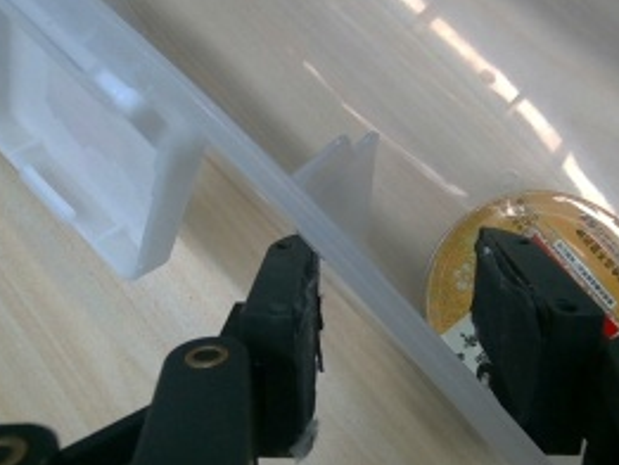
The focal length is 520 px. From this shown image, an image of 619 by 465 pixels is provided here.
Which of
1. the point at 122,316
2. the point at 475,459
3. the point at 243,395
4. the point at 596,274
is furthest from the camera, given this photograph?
the point at 122,316

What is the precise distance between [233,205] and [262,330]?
117mm

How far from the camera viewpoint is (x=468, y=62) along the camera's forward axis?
0.620 ft

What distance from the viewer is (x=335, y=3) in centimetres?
20.0

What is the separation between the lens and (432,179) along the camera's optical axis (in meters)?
0.181

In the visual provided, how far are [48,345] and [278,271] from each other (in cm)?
13.2

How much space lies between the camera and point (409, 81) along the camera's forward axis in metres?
0.190

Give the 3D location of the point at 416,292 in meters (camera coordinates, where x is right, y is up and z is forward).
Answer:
(0.037, -0.021, 0.173)

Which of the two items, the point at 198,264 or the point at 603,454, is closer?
the point at 603,454

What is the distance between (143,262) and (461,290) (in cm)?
7.9

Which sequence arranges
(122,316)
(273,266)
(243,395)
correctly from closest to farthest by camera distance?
(243,395), (273,266), (122,316)

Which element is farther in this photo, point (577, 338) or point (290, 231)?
point (290, 231)

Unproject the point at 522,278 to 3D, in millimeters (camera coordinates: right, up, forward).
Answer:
(36, -8, 84)

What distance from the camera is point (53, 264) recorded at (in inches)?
7.50

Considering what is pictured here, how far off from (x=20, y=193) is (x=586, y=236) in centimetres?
19.2

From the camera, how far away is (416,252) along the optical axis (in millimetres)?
176

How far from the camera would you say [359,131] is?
18.8 centimetres

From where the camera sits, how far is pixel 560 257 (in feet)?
0.431

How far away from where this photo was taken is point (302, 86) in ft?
0.636

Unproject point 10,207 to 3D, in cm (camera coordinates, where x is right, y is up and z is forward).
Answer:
(-10.9, 0.9, 19.7)

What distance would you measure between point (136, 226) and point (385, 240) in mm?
88

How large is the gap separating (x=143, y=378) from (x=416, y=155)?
0.401 ft

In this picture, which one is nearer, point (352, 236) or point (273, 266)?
point (273, 266)
